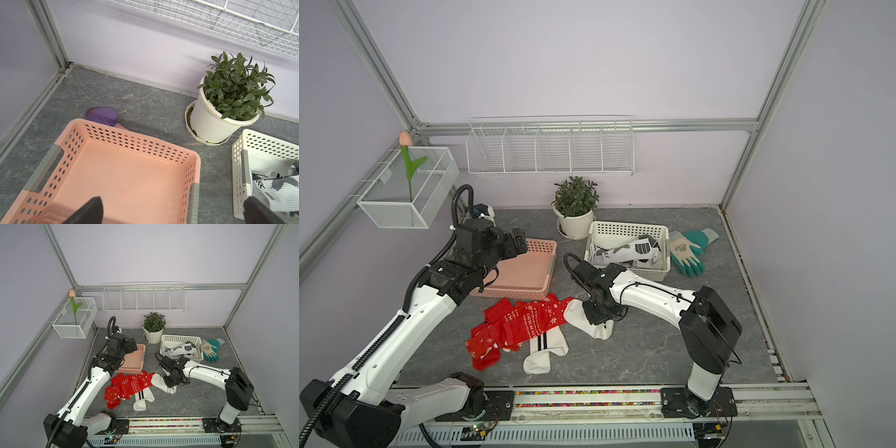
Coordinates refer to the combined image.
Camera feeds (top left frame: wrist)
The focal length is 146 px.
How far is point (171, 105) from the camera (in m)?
0.508
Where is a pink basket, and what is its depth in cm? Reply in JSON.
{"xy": [129, 134], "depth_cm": 33.4}
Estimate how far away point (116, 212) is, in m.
0.316
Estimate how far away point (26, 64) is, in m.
0.405
